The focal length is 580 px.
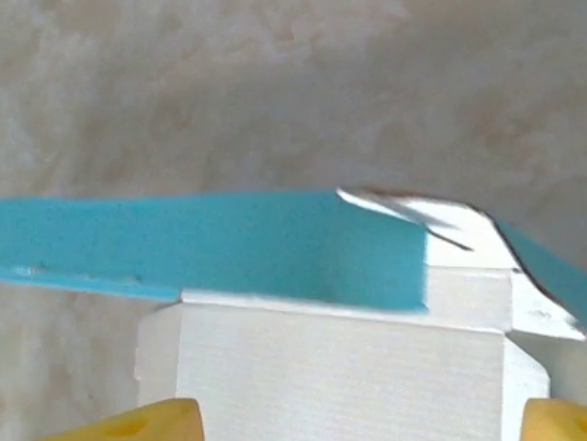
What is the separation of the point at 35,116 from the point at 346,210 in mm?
393

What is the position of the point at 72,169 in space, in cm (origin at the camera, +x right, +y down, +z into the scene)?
(-15.5, -3.6, 42.6)

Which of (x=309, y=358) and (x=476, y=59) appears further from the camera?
(x=309, y=358)

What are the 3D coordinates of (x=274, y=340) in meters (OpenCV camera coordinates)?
(-0.009, 0.062, 0.301)

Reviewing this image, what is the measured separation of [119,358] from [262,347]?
116 millimetres

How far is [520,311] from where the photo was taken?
0.227m

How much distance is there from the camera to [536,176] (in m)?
0.228

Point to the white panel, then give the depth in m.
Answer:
(346,396), 0.272 m

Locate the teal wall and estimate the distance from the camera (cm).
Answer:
(185,245), 15.5 cm

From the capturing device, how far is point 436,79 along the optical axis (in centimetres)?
26.0

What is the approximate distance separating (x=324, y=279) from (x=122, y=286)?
0.218 ft

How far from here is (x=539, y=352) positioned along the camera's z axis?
22.1 centimetres

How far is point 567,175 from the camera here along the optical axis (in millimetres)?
221

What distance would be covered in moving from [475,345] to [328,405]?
8.0 cm

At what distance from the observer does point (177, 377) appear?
1.116 feet

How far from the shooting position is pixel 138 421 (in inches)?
3.35

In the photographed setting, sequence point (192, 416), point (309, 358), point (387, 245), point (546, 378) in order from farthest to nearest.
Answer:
point (309, 358) > point (546, 378) > point (387, 245) > point (192, 416)

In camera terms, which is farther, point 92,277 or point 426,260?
point 92,277

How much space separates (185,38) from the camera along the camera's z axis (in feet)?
1.209
